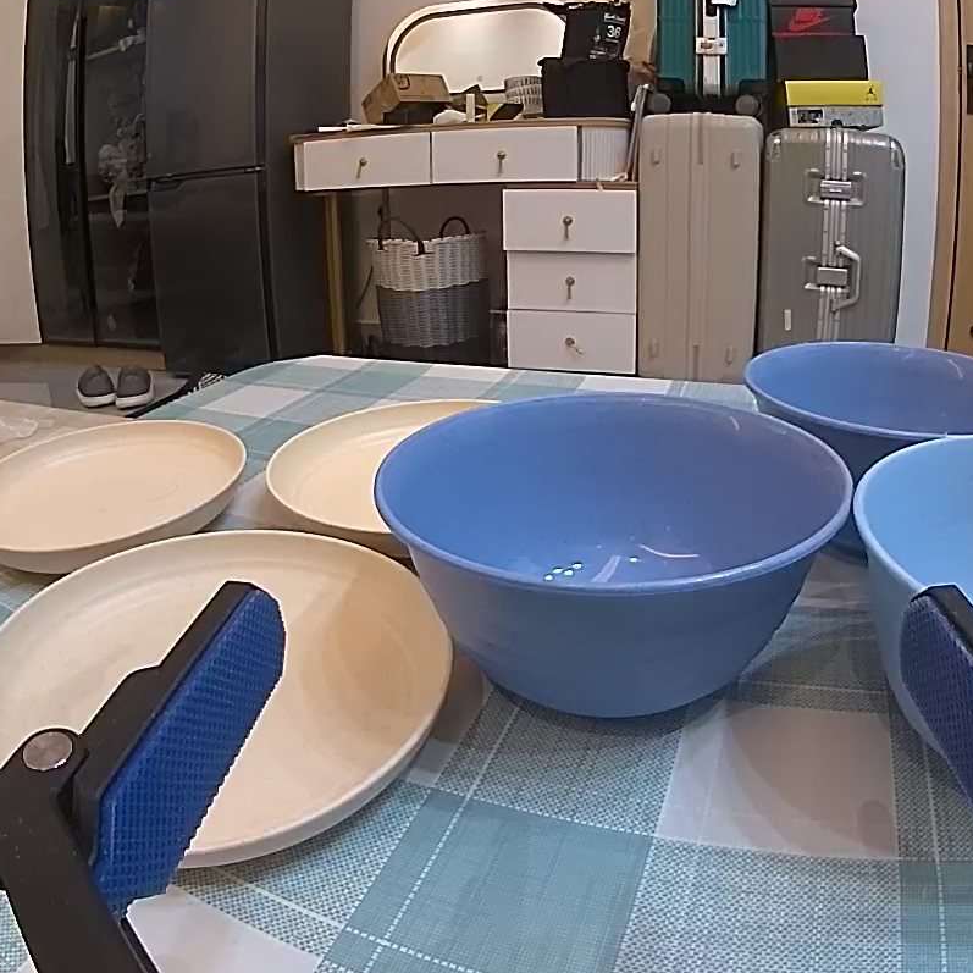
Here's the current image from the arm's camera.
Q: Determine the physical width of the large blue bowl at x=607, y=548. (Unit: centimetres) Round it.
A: 13 cm
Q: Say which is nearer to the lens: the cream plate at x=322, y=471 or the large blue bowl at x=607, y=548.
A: the large blue bowl
